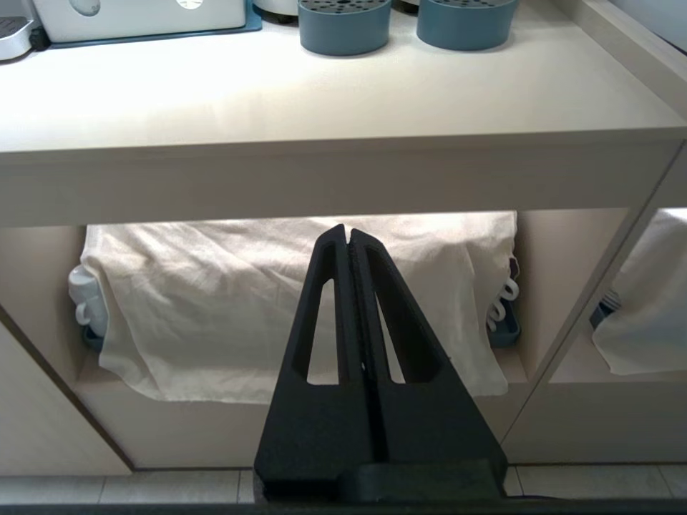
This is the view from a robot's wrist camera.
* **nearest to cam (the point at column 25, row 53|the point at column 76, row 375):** The point at column 25, row 53
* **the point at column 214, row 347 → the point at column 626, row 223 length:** 650 mm
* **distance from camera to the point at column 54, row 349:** 744 mm
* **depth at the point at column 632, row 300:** 856 mm
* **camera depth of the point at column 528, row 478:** 1107 mm
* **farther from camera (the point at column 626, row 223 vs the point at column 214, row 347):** The point at column 214, row 347
